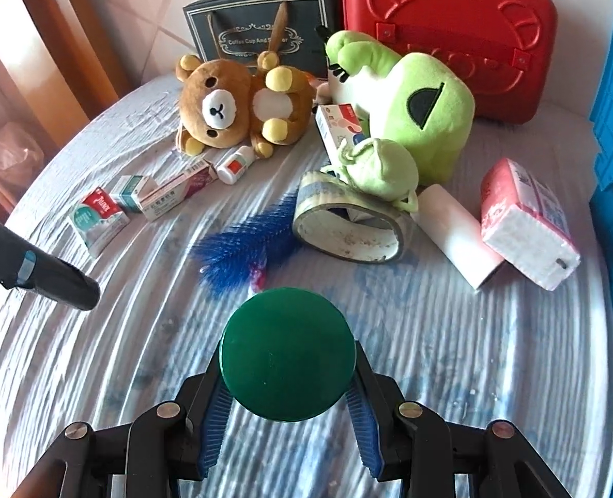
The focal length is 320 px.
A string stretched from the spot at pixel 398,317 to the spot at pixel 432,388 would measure 0.07 metres.
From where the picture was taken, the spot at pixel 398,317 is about 0.27 metres away.
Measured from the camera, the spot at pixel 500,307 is 0.25 metres away.
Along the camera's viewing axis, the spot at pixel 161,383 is 0.25 metres out.
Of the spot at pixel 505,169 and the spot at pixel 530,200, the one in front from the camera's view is the spot at pixel 530,200.
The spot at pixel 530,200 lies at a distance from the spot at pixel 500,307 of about 0.10 metres.
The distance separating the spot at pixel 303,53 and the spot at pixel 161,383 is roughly 0.50 metres.
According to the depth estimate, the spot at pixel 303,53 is 0.45 metres from the camera.
